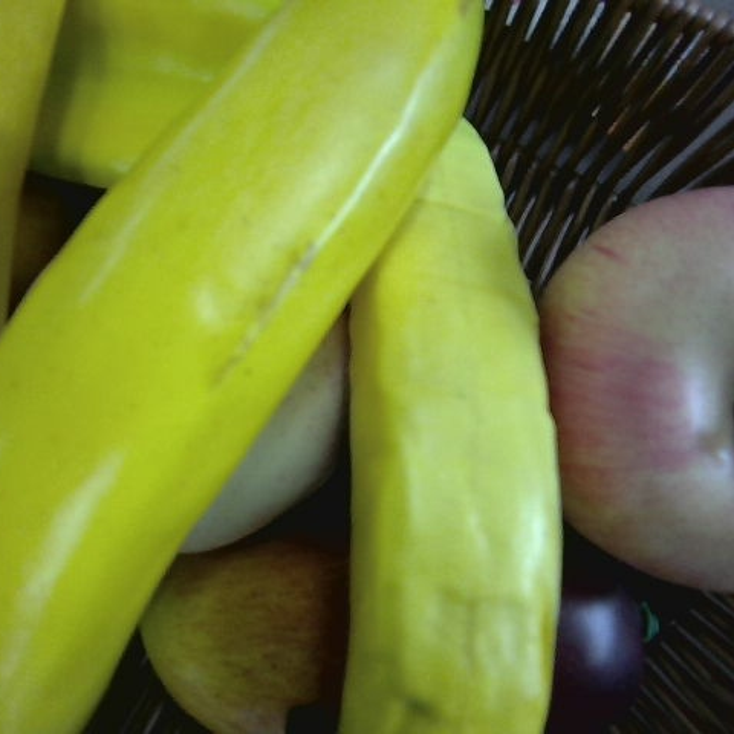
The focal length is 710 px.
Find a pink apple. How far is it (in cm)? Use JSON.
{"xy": [688, 317], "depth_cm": 12.5}
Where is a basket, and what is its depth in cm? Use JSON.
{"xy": [610, 106], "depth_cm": 17.8}
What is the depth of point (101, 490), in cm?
9.8
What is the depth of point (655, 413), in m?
0.13
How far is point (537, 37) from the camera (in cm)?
17.3
